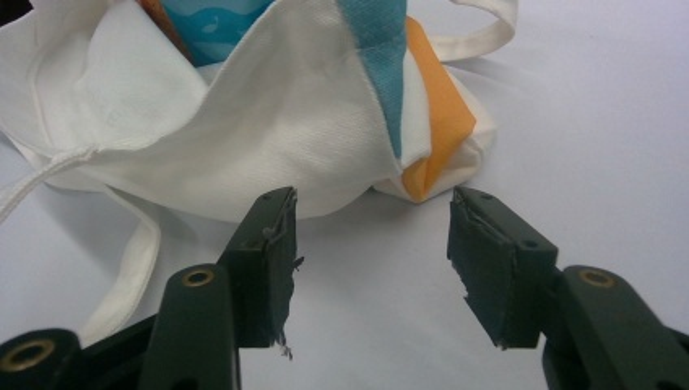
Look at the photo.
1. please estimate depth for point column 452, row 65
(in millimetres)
Close to 263 millimetres.
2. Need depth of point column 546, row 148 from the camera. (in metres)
Around 0.206 metres.
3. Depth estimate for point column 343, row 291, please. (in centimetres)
Looks like 16.9 centimetres.
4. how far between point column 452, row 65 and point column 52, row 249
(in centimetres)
About 28.7 centimetres.
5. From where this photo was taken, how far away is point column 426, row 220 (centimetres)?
18.7 centimetres, roughly.
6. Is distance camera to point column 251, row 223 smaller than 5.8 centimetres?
No
